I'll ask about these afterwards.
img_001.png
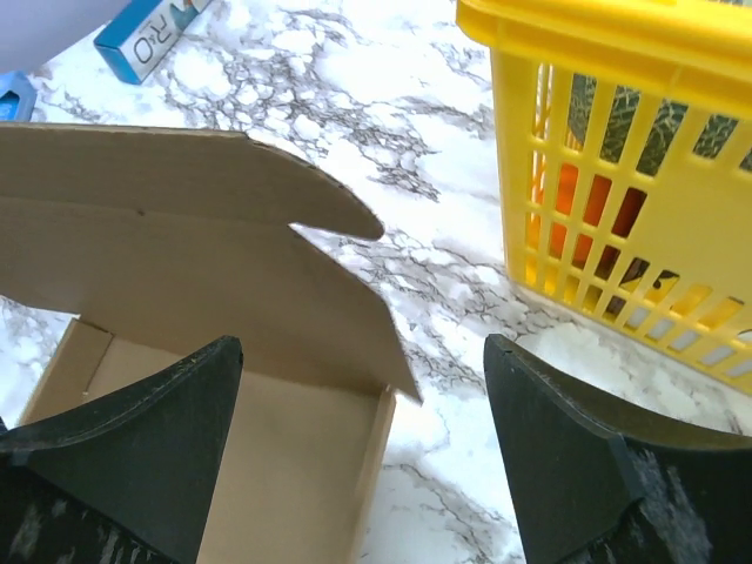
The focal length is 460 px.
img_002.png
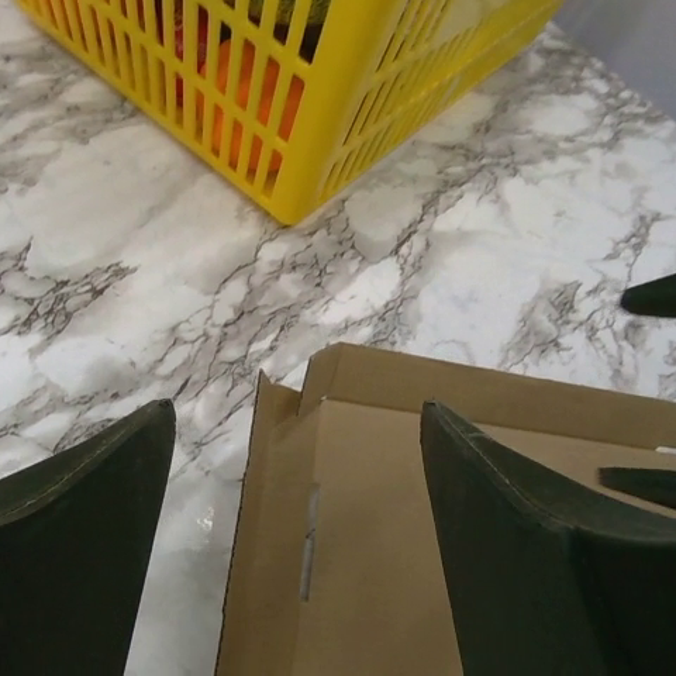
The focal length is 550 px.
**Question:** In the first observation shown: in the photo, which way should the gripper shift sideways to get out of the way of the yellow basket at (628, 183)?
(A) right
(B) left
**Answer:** B

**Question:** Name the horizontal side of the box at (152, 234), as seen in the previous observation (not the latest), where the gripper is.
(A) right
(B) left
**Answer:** A

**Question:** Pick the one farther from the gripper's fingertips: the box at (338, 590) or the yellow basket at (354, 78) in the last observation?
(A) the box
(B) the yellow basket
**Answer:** B

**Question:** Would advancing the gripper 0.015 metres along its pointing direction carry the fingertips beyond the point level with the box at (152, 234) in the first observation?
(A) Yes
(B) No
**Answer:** B

